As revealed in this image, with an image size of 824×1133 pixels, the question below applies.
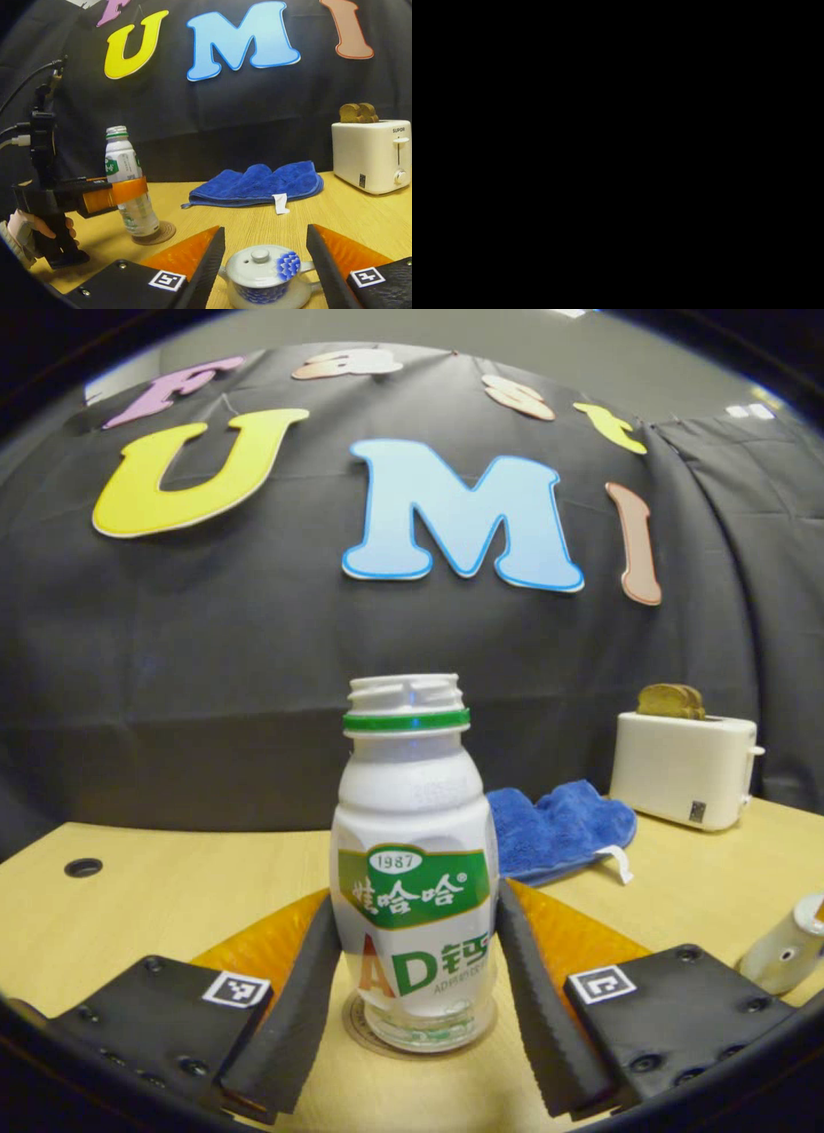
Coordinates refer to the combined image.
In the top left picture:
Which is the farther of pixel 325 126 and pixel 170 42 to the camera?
pixel 170 42

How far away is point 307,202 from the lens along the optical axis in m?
0.334

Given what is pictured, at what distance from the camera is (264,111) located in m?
0.579

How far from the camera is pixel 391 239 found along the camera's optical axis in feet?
0.448

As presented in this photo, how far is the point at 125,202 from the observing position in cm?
24.9

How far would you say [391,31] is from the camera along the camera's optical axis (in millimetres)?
349

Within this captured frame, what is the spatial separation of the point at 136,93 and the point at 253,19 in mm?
566

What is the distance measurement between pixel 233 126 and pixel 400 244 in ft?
1.861

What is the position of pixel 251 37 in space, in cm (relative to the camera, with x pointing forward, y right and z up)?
(56.1, 13.3, 46.9)

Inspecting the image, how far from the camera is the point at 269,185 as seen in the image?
1.266 ft

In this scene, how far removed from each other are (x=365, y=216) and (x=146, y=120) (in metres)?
0.753

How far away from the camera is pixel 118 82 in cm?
77.1

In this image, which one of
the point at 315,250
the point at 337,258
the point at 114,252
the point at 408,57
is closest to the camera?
the point at 337,258

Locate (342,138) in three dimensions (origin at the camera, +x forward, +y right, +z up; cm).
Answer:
(39.0, 32.9, 4.2)

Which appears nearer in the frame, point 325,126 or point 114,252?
point 114,252

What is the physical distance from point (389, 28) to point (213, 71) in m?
0.777

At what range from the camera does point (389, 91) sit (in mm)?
422

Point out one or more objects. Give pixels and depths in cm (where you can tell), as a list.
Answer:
- coaster (158, 233): 30.5 cm
- lidded teapot (264, 280)
